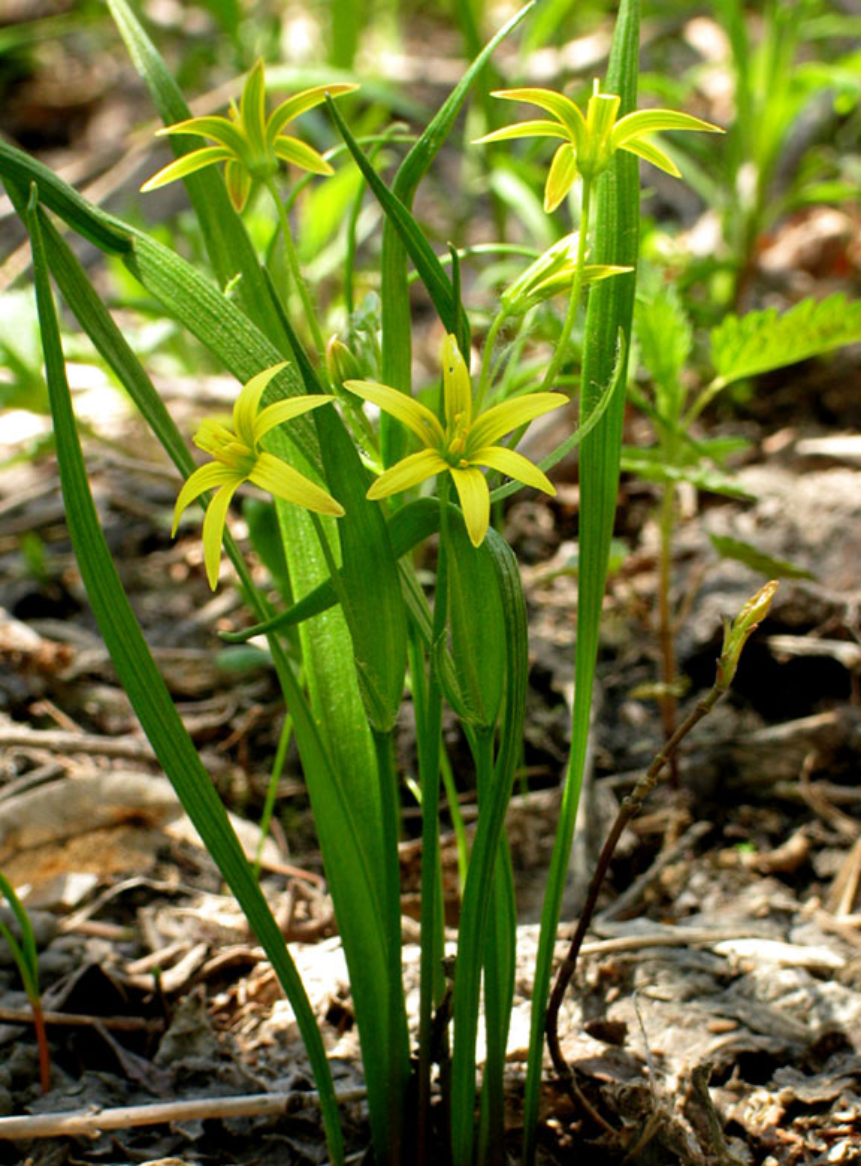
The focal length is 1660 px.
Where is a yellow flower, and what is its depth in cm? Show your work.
Pixel: (594, 135)
Edges: (480, 138), (722, 132)
Span in pixels = √((722 - 480)² + (138 - 132)²) = 242 px
Physical span ≈ 2.6 cm
Distance from the camera = focal length · physical span / span in pixels = 1660 · 2.6 / 242 = 17.8 cm
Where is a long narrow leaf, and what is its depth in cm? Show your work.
Pixel: (407, 235)
Edges: (329, 97), (464, 334)
Span in pixels = √((464 - 329)² + (334 - 97)²) = 273 px
Physical span ≈ 2.9 cm
Distance from the camera = focal length · physical span / span in pixels = 1660 · 2.9 / 273 = 17.6 cm
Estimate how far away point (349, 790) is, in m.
0.20
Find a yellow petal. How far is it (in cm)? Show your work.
Pixel: (656, 124)
Edges: (613, 129), (719, 126)
Span in pixels = √((719 - 613)² + (129 - 126)²) = 106 px
Physical span ≈ 1.1 cm
Distance from the camera = focal length · physical span / span in pixels = 1660 · 1.1 / 106 = 17.2 cm
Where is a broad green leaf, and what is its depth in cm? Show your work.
Pixel: (362, 567)
Edges: (284, 319), (392, 728)
Span in pixels = √((392 - 284)² + (728 - 319)²) = 423 px
Physical span ≈ 4.6 cm
Distance from the camera = focal length · physical span / span in pixels = 1660 · 4.6 / 423 = 18.1 cm
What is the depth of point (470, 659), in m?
0.18
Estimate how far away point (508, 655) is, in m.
0.18
